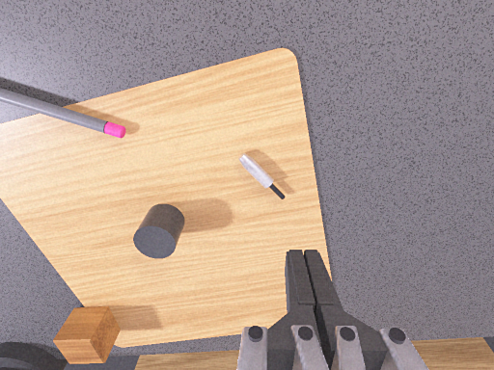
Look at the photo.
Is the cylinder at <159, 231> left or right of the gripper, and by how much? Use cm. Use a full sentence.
Compared with the fingertips, the cylinder at <159, 231> sits off to the side by 9.2 cm left.
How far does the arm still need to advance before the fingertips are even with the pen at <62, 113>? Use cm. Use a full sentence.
For the fingertips to be even with the pen at <62, 113>, the arm must advance 10.4 cm.
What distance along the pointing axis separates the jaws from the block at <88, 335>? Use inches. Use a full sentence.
The forward offset of the block at <88, 335> from the gripper's fingertips along the gripper's pointing direction is 3.4 in.
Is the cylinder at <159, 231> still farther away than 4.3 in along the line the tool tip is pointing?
No
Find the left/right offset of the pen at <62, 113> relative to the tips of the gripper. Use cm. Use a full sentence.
The lateral shift required before the jaws line up with the pen at <62, 113> is 15.5 cm left.
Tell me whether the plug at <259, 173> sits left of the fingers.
Yes
